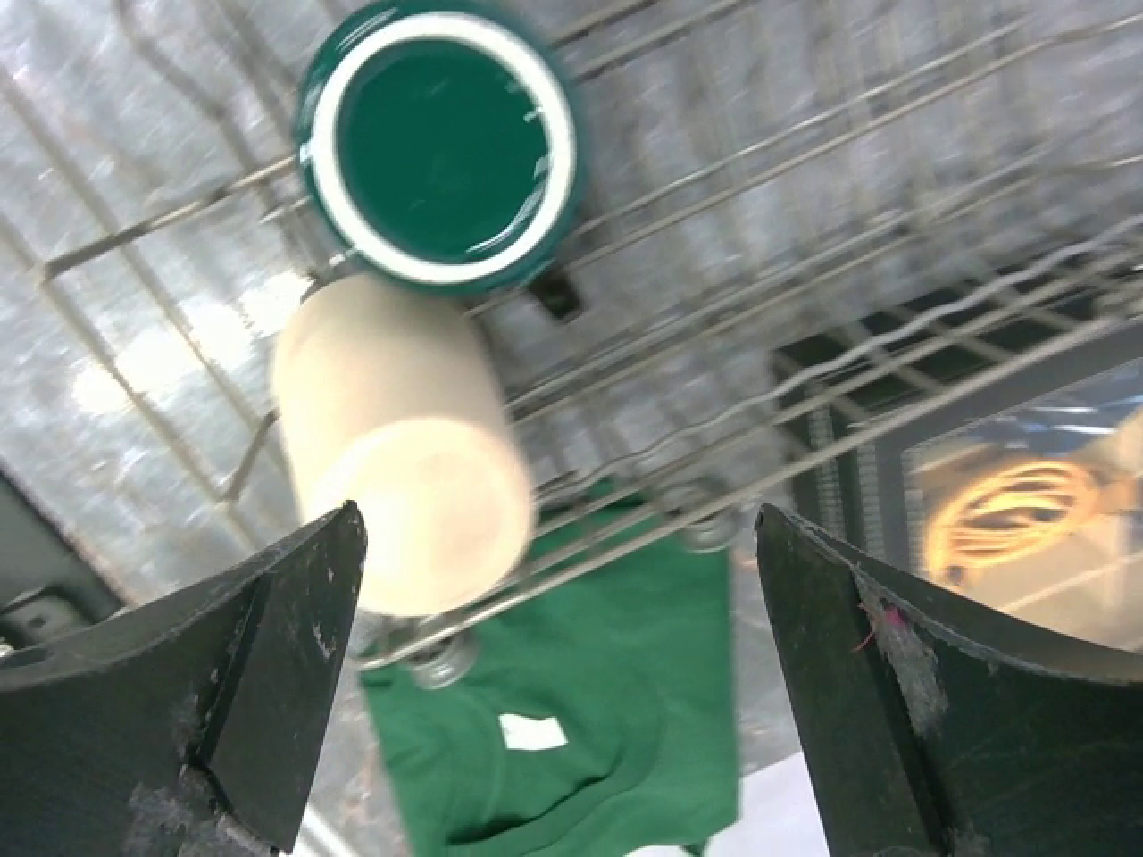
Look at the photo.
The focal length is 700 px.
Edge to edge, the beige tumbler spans 6.2cm.
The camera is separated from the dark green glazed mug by 19.1cm.
